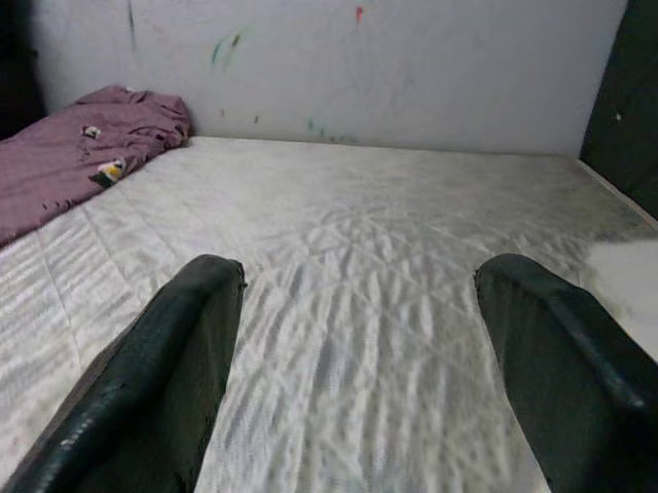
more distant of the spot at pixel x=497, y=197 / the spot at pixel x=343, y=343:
the spot at pixel x=497, y=197
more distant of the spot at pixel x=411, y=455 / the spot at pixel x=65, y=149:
the spot at pixel x=65, y=149
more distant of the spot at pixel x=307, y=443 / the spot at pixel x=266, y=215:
the spot at pixel x=266, y=215
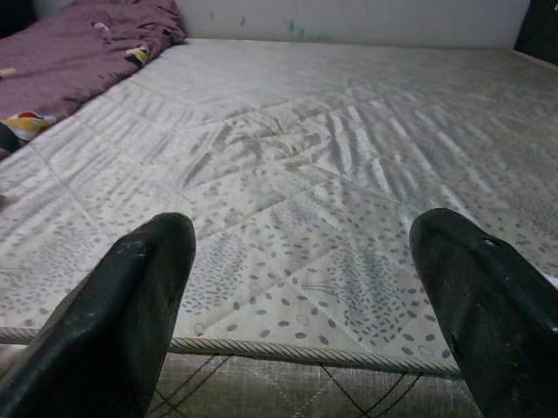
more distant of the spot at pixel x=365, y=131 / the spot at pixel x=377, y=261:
the spot at pixel x=365, y=131
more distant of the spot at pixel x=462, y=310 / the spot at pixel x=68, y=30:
the spot at pixel x=68, y=30
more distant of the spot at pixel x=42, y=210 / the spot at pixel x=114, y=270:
the spot at pixel x=42, y=210
